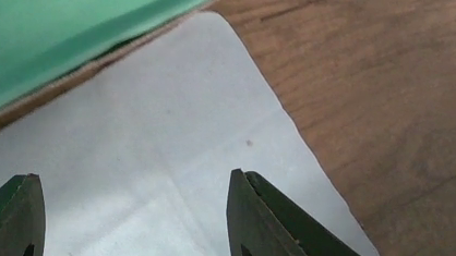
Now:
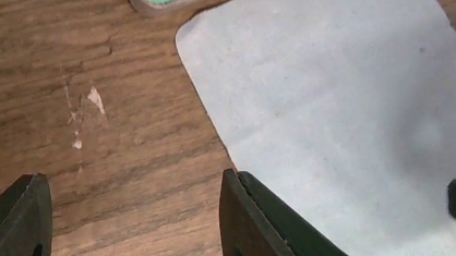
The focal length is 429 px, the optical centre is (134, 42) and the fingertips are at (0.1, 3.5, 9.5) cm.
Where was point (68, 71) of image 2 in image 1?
out of view
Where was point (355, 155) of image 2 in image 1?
out of view
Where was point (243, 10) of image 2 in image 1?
[29, 132]
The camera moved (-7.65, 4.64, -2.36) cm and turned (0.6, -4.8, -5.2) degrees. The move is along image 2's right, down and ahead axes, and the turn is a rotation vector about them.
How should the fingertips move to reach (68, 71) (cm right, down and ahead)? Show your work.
Same point in image 1: out of view, so can't triangulate
Depth by eye ≈ 16.5 cm
Right of the camera = (x - centre x) × depth / focal length = (68 - 134) × 16.5 / 429 = -2.5 cm
Down from the camera = (y - centre y) × depth / focal length = (71 - 42) × 16.5 / 429 = 1.1 cm
From the fingertips = (right, down, depth) - fingertips = (-2.5, 1.1, 16.5) - (0.1, 3.5, 9.5) = (-2.6, -2.4, 7.0) cm
Would the fingertips close on that exact spot? no
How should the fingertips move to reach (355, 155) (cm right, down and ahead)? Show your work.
Same point in image 1: out of view, so can't triangulate
Depth by eye ≈ 18.2 cm
Right of the camera = (x - centre x) × depth / focal length = (355 - 134) × 18.2 / 429 = 9.4 cm
Down from the camera = (y - centre y) × depth / focal length = (155 - 42) × 18.2 / 429 = 4.8 cm
From the fingertips = (right, down, depth) - fingertips = (9.4, 4.8, 18.2) - (0.1, 3.5, 9.5) = (9.3, 1.3, 8.7) cm
Would the fingertips close on that exact spot? no
